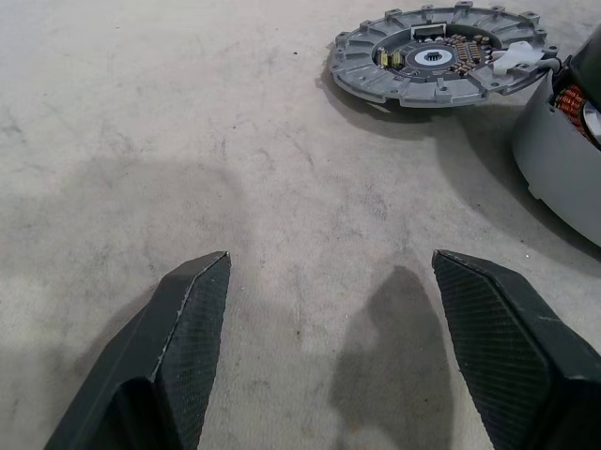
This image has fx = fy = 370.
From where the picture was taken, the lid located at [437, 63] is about 156 mm away.
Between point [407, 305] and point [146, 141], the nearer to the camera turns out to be point [407, 305].
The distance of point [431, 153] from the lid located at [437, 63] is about 45 mm.
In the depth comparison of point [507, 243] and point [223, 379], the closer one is point [223, 379].
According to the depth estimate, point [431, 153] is 140 mm from the camera.
